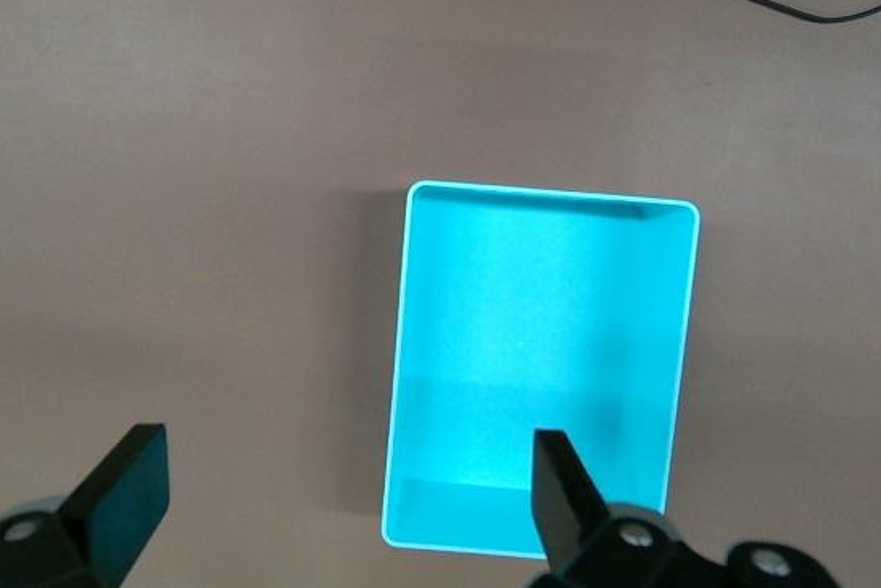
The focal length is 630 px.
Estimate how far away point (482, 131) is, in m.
0.603
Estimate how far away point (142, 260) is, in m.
0.625
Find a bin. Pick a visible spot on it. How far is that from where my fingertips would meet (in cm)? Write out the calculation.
Where the fingertips would meet: at (355, 440), depth ≈ 16.4 cm
Bin: at (406, 356), depth ≈ 62.2 cm
Forward = object depth − fingertip depth = 62.2 − 16.4 = 45.8 cm
Right of the fingertips ≈ 2.1 cm
Down from the fingertips ≈ 8.3 cm
Straight-line distance = √(forward² + right² + down²) = √(45.8² + 2.1² + 8.3²) = 46.6 cm
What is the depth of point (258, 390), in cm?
63.3
